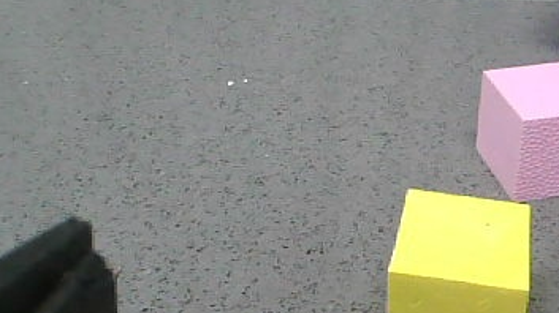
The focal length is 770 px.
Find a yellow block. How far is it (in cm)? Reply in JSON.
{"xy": [458, 301], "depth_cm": 33.0}
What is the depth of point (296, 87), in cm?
58.5
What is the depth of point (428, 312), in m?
0.336
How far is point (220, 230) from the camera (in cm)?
44.2
